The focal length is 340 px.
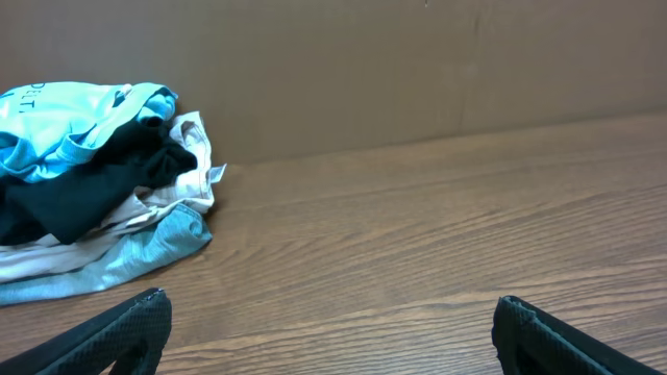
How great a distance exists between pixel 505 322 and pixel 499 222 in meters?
0.36

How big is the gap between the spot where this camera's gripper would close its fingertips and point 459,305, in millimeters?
254

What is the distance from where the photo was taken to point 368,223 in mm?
430

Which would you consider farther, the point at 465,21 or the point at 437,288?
the point at 465,21

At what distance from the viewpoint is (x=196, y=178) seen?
0.40m

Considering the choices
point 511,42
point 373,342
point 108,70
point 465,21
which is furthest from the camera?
point 511,42

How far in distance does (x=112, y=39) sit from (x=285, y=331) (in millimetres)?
462

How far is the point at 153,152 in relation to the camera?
14.81 inches

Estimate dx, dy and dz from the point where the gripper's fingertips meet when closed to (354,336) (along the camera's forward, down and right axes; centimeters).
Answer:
(19.1, 9.2, 1.8)

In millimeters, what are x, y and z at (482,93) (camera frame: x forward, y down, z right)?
(635, -180, 278)

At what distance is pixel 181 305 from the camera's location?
0.33 m

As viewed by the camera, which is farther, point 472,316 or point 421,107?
point 421,107

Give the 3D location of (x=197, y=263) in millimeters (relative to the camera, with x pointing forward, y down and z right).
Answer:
(381, 84, -154)

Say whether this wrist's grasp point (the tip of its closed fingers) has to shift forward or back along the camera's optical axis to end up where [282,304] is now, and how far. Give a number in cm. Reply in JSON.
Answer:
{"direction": "forward", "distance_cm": 22.6}

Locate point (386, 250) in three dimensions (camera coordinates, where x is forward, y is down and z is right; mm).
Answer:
(382, 70, 58)

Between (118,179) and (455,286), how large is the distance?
34.9 centimetres

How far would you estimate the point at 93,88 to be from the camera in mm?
443

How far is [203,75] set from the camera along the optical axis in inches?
20.44

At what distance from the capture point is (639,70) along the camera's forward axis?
0.69 m

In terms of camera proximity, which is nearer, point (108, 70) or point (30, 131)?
point (30, 131)

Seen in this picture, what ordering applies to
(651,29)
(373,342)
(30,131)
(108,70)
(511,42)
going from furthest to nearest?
(651,29), (511,42), (108,70), (30,131), (373,342)

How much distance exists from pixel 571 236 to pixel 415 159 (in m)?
0.26

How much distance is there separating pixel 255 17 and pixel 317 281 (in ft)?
1.27

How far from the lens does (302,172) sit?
22.38 inches

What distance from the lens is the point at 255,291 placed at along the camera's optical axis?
1.109 ft

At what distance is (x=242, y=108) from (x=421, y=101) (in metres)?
0.32

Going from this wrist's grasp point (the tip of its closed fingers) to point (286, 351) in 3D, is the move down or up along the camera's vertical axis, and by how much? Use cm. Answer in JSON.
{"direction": "down", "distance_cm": 10.1}
